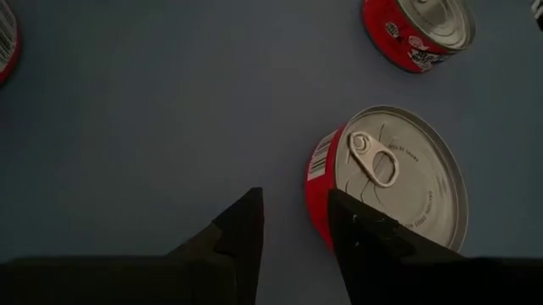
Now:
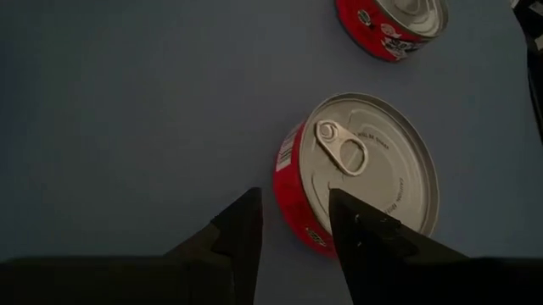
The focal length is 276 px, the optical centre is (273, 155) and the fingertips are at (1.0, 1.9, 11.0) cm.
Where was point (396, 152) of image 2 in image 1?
[426, 165]
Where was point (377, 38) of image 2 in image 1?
[404, 50]
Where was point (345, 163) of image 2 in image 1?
[377, 175]
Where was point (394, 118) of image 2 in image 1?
[424, 131]
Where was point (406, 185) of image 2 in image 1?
[435, 198]
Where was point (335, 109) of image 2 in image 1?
[368, 121]
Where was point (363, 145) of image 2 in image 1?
[394, 157]
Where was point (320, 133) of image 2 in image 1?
[353, 144]
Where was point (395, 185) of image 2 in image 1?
[424, 198]
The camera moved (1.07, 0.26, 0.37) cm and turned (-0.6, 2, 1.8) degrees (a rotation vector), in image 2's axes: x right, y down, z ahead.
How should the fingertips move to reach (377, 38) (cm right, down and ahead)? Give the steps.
Same point in image 1: (404, 50)
Lens distortion: small
With the camera's turn undone = (404, 50) rotated by (0.6, -2, -1.8) degrees = (390, 44)
Parallax in x = 390 - 377 = 13 px
Pixels from centre = 390 - 273 = 117 px
Depth = (focal length × move right - pixels from centre × move ahead) / parallax = (276 × 1.07 - 117 × 0.37) / 13 = (295.32 - 43.29) / 13 = 252.03 / 13 = 19.4 cm
Right of the camera = (x - centre x) × depth / focal length = (377 - 273) × 19.4 / 276 = 7.3 cm
Down from the camera = (y - centre y) × depth / focal length = (38 - 155) × 19.4 / 276 = -8.2 cm
From the fingertips = (right, down, depth) - fingertips = (7.3, -8.2, 19.4) - (1.0, 1.9, 11.0) = (6.3, -10.1, 8.4) cm
Between the fingers? no
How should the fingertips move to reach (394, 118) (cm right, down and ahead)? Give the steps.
Same point in image 1: (424, 131)
Lens distortion: small, but the parallax is too slight for a reliable depth
Depth ≈ 15.0 cm
Right of the camera = (x - centre x) × depth / focal length = (394 - 273) × 15.0 / 276 = 6.6 cm
Down from the camera = (y - centre y) × depth / focal length = (118 - 155) × 15.0 / 276 = -2.0 cm
From the fingertips = (right, down, depth) - fingertips = (6.6, -2.0, 15.0) - (1.0, 1.9, 11.0) = (5.6, -3.9, 4.0) cm
Between the fingers? no
